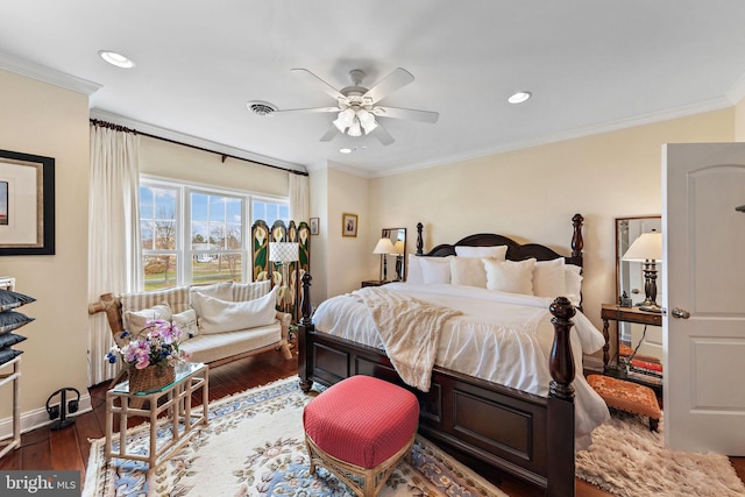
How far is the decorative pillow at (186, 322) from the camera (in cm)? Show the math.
Edge pixels: (181, 311), (191, 338)
Actual size ~ 28.0 cm
Size in the image = sqrt((191 - 181)**2 + (338 - 311)**2) = 29 px
Focal length ~ 300 px
Depth = focal length * actual size / size in the image = 300 * 28.0 / 29 = 289.7 cm
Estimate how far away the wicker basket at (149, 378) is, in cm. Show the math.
Edge pixels: (128, 380), (176, 376)
Actual size ~ 28.1 cm
Size in the image = sqrt((176 - 128)**2 + (380 - 376)**2) = 48 px
Depth = focal length * actual size / size in the image = 300 * 28.1 / 48 = 175.6 cm
